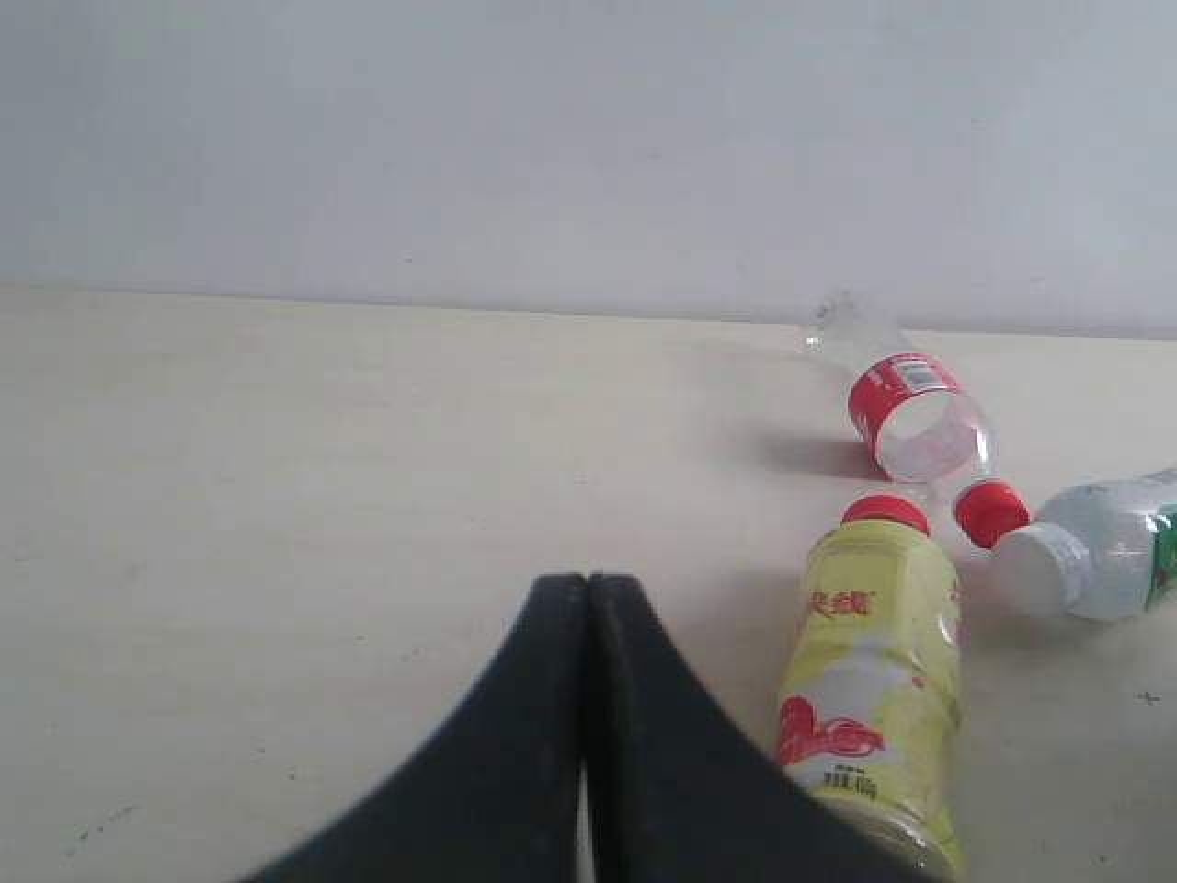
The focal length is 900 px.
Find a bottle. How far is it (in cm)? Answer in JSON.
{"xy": [872, 676], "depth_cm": 31.1}
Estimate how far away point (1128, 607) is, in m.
0.396
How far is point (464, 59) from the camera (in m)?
0.596
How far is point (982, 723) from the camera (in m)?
0.378
